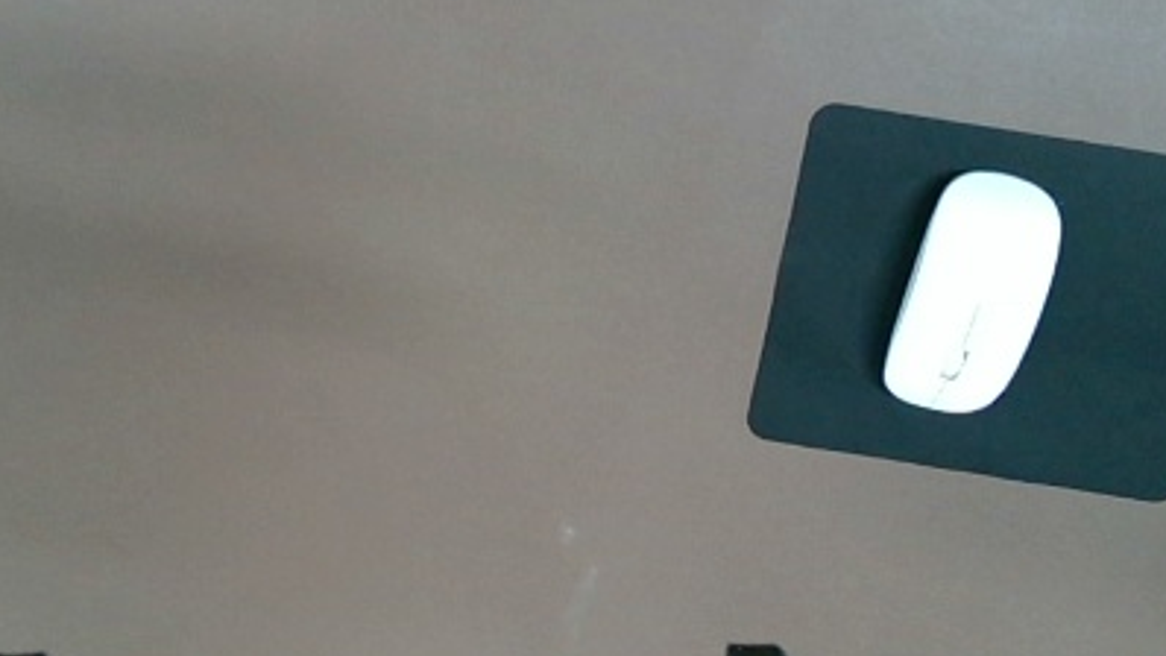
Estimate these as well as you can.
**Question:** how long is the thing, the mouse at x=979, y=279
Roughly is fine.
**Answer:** ~4 inches

